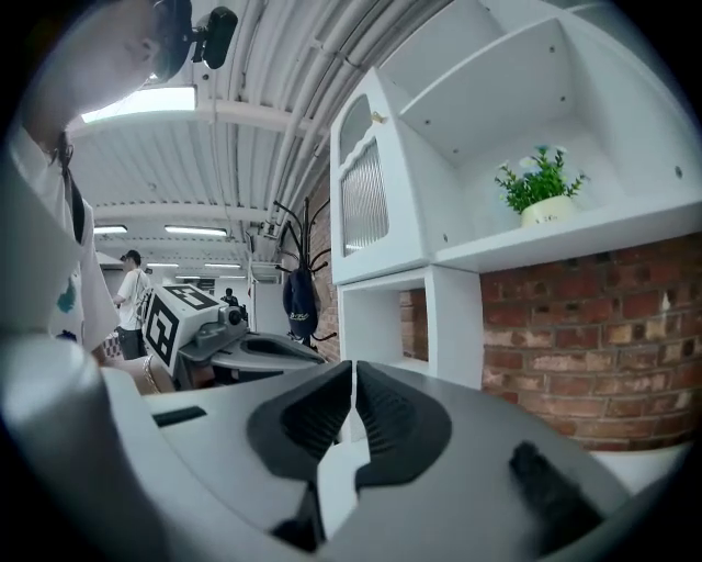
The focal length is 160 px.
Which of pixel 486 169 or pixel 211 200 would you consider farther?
pixel 211 200

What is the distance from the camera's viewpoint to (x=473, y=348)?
284 millimetres

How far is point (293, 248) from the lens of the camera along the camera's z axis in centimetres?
258.7

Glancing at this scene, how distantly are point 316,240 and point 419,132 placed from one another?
1.433 m

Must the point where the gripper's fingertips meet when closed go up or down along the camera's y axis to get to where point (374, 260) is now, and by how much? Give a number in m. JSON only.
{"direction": "up", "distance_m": 0.089}

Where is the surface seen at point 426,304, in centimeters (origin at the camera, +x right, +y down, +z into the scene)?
(25.6, 8.7, 55.8)

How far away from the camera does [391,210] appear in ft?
0.865

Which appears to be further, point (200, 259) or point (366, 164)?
point (200, 259)

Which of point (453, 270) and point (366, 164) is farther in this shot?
point (366, 164)

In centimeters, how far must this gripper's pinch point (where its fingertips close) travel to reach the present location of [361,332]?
37.0

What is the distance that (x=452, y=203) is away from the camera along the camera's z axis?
30.3cm

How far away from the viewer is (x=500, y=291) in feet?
1.153

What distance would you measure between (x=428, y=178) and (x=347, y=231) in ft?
0.751

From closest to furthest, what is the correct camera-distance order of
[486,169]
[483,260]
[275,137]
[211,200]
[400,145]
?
[483,260]
[400,145]
[486,169]
[275,137]
[211,200]

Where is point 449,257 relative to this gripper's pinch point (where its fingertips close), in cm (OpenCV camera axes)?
(13.2, -8.3, 9.3)

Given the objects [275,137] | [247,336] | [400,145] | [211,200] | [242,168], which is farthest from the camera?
[211,200]

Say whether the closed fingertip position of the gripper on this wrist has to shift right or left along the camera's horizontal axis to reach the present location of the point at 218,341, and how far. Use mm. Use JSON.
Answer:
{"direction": "left", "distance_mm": 127}

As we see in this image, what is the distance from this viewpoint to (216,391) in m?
0.048

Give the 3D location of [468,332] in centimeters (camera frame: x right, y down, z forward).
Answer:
(22.2, 10.0, 27.5)

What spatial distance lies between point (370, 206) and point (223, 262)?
20.145ft

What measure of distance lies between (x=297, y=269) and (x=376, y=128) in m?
0.590

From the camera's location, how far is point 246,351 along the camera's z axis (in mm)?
136

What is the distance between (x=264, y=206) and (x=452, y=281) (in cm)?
338.5

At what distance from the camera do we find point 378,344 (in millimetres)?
492

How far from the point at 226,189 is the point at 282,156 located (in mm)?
1577

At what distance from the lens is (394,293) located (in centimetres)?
55.6

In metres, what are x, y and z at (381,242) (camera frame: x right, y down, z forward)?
(0.048, -0.068, 0.287)
